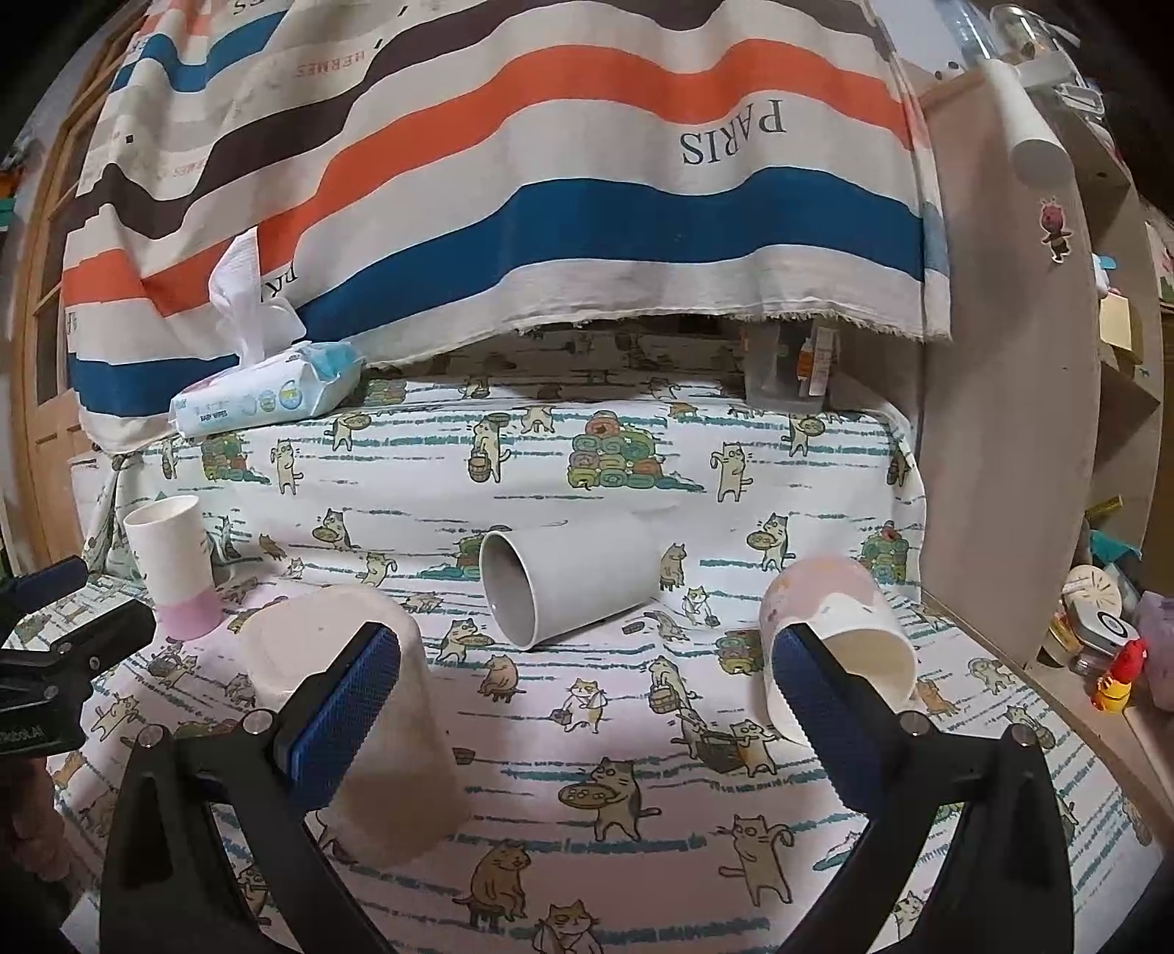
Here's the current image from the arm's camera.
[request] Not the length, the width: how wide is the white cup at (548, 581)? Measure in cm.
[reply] 7.0
